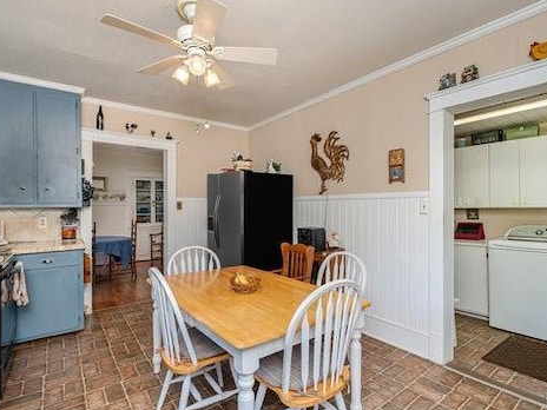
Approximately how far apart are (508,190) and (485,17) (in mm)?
2149

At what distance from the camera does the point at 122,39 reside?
8.06 ft

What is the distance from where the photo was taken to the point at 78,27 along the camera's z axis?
2319 mm

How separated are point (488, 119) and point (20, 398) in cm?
483

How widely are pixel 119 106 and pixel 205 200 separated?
1.60 metres

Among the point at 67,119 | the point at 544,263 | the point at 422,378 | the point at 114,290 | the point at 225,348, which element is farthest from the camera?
the point at 114,290

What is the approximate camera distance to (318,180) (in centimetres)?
371

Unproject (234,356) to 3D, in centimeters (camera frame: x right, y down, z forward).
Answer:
(-16, 65, 134)

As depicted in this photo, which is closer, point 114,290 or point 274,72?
point 274,72

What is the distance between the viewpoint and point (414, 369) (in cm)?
235

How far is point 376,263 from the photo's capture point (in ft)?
9.76

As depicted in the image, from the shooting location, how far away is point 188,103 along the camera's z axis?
3.91 metres

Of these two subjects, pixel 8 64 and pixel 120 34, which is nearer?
pixel 120 34

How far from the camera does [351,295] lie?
1.50 metres

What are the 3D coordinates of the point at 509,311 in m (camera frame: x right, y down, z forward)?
(2.36, 1.06, 2.98)

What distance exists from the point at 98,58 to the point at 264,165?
94.5 inches

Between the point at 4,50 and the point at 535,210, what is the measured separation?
539cm

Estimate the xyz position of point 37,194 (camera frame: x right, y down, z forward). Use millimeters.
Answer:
(-2340, -96, 3290)

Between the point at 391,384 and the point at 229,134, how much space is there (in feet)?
12.8

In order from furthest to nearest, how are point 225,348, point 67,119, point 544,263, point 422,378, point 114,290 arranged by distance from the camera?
point 114,290 > point 67,119 > point 544,263 > point 422,378 > point 225,348

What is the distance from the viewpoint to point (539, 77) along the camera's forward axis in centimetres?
192

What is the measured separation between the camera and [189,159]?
4519mm
